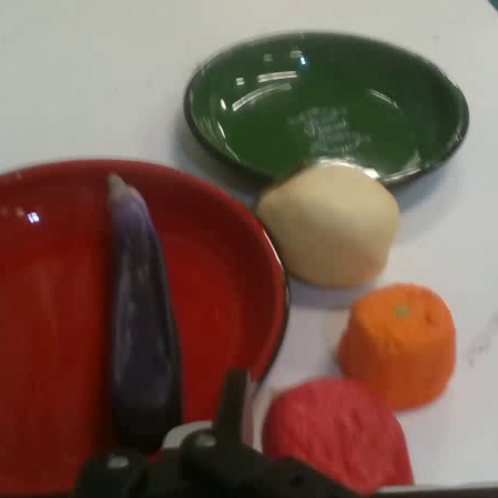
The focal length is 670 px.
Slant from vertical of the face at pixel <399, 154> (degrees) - 86°
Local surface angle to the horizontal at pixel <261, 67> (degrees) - 44°
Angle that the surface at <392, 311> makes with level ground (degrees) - 4°
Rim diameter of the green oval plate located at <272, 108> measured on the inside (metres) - 0.206 m
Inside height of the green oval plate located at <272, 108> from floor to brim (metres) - 0.029 m
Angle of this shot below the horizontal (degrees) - 44°
